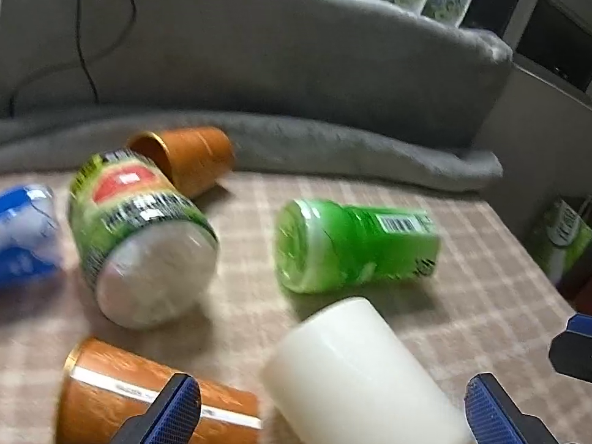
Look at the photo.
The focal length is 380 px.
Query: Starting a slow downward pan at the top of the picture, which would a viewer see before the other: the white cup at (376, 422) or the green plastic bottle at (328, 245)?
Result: The green plastic bottle
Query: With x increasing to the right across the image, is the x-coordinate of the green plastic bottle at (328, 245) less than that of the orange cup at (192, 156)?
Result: No
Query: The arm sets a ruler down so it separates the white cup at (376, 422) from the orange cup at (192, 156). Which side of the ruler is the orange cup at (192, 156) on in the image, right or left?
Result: Left
